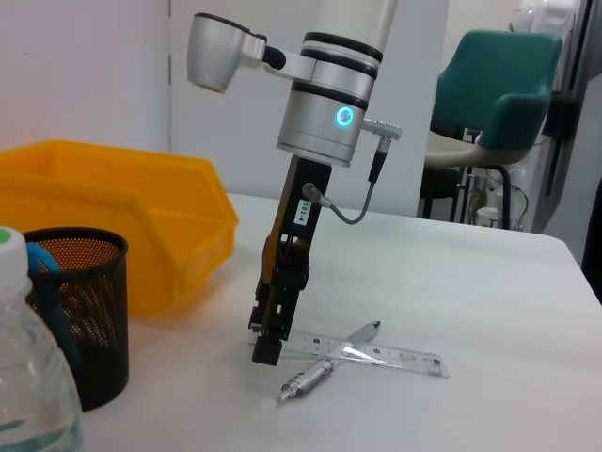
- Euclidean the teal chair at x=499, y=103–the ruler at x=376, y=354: 39.4 in
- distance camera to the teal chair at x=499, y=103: 51.6 in
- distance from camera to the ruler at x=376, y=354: 18.8 in
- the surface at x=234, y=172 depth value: 36.4 in
